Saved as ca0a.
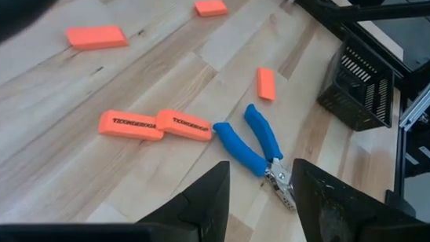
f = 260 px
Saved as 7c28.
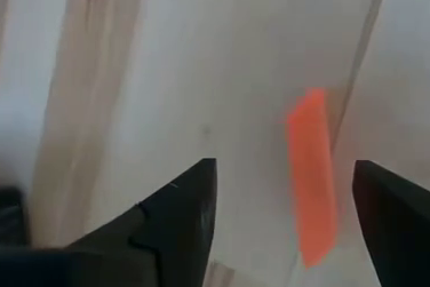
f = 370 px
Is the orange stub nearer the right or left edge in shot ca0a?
left
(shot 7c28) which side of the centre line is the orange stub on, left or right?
right
